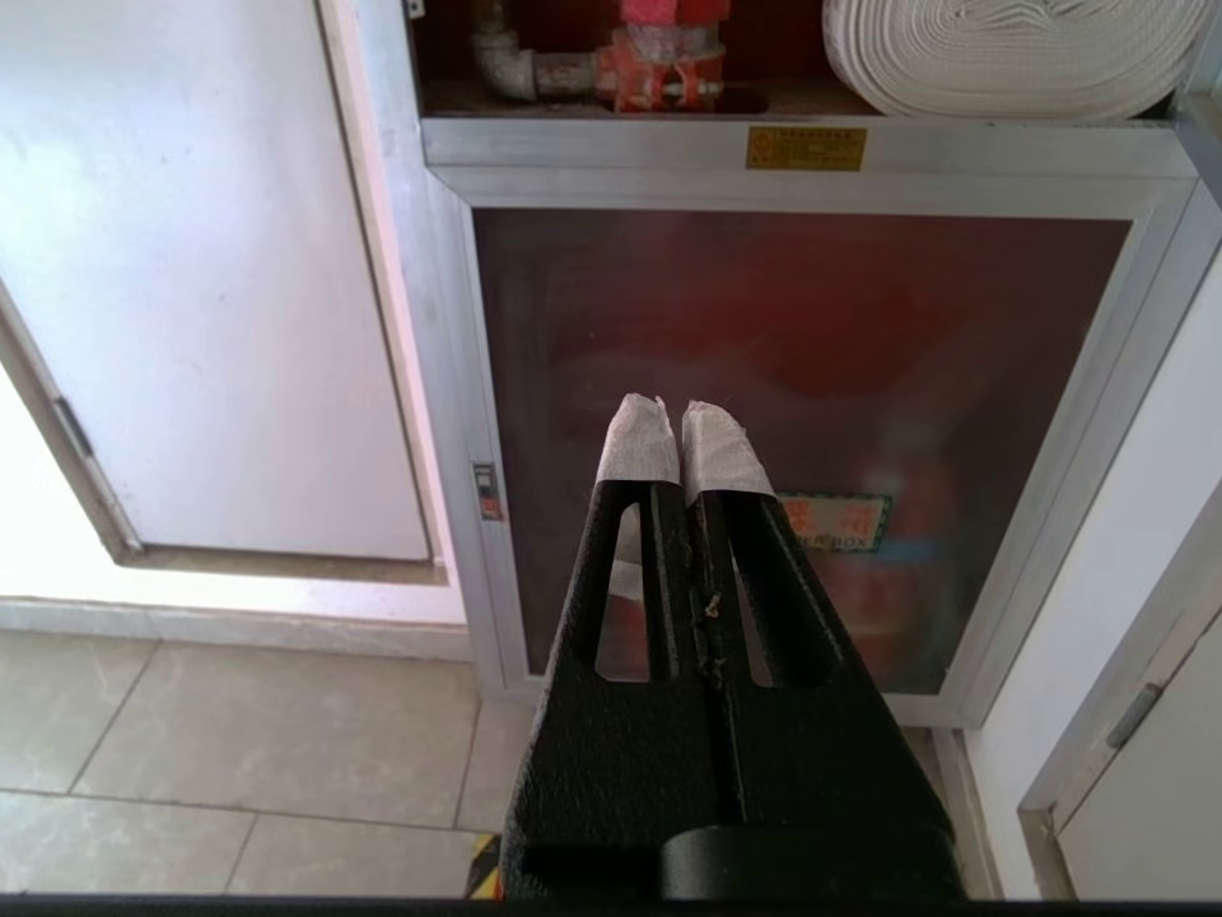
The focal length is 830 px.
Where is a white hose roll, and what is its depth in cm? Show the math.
Location: (955, 59)
Edge pixels: (830, 60), (1189, 60)
Apparent size = 1189 - 830 = 359 px
Actual size ≈ 26.4 cm
Depth = focal length * actual size / apparent size = 830 * 26.4 / 359 = 61.0 cm
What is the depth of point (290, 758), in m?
1.279
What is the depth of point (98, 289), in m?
1.045
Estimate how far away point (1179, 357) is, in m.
0.715
